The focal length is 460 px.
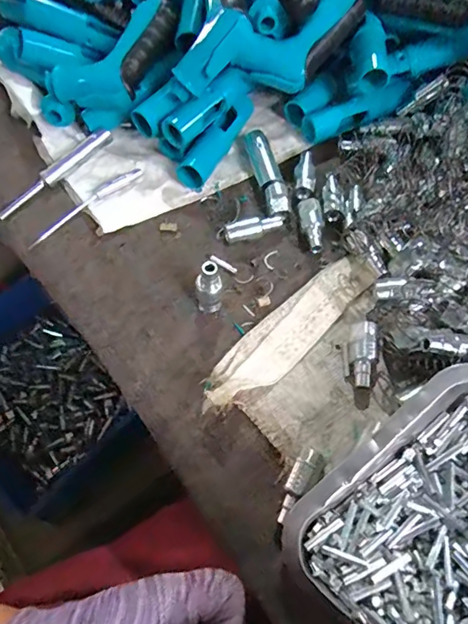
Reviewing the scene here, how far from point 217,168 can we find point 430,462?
0.32 m

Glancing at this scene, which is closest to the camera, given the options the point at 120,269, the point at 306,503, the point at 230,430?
the point at 306,503

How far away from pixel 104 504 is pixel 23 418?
278 mm

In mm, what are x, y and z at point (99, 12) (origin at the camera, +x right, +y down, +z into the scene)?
(-147, -326, 499)

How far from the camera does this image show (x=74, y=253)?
0.42 metres

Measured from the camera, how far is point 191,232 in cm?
42.8

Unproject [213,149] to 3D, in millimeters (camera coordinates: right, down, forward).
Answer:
(-21, -162, 457)

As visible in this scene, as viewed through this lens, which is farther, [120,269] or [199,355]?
[120,269]

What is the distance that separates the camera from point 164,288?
1.317 feet

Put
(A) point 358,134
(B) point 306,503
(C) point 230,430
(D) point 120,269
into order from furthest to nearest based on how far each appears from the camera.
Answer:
1. (A) point 358,134
2. (D) point 120,269
3. (C) point 230,430
4. (B) point 306,503

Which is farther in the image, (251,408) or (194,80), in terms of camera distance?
(194,80)

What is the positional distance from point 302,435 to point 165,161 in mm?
304

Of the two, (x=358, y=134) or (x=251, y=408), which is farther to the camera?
(x=358, y=134)

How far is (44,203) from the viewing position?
0.45m

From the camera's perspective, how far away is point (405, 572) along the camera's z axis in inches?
10.92

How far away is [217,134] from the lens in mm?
459

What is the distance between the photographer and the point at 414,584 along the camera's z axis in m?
0.27

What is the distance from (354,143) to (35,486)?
79.6 centimetres

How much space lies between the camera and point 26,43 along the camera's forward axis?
444 millimetres

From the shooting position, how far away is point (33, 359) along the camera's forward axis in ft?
3.24

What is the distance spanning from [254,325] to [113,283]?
0.13 metres

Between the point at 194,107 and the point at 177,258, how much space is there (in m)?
0.15

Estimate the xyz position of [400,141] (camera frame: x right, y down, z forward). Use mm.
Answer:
(160, -164, 440)
